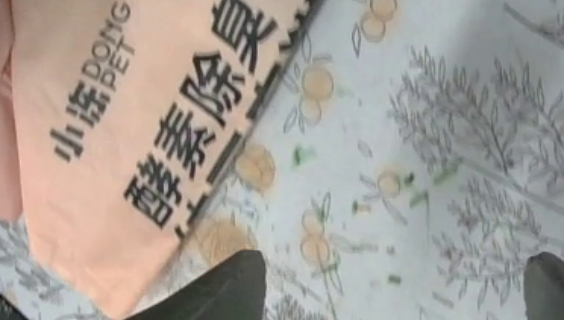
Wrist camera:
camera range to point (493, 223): 20 cm
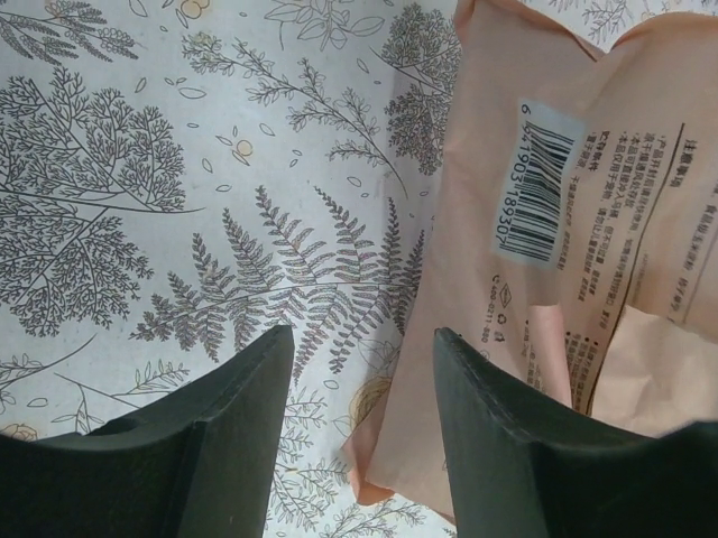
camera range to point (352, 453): 27 cm
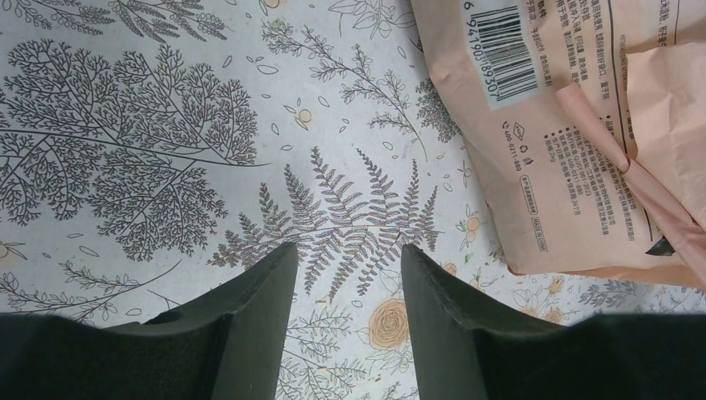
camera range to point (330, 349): 24 cm
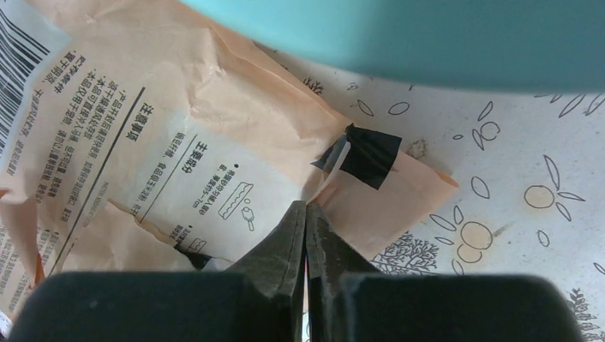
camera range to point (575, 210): 11 cm
